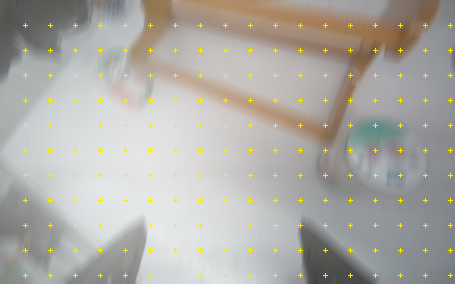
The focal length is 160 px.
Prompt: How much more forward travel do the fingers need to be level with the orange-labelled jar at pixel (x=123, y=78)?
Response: ~27.8 cm

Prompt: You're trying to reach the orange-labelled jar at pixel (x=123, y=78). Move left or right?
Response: left

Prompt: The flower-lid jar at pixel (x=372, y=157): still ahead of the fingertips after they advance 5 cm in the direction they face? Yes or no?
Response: yes

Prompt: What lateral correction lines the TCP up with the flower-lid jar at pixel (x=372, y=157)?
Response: right: 17.1 cm

